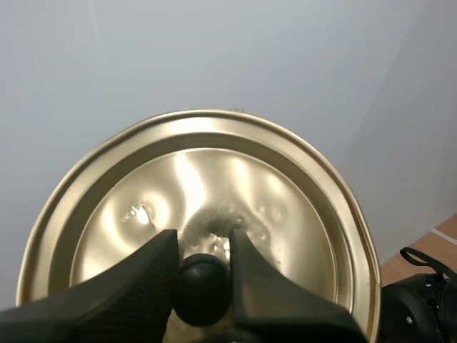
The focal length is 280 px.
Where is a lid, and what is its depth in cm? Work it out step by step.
Pixel: (203, 173)
Edge pixels: (48, 199), (368, 233)
Size in pixels = sqrt((368 - 48)^2 + (233 - 199)^2) = 322 px
Physical size ≈ 15.7 cm
Distance = focal length * physical size / size in pixels = 280 * 15.7 / 322 = 13.7 cm
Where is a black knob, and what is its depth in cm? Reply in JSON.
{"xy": [202, 293], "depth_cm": 11.0}
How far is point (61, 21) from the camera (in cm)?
30.6
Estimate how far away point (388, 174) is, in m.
0.568
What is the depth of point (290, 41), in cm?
40.6
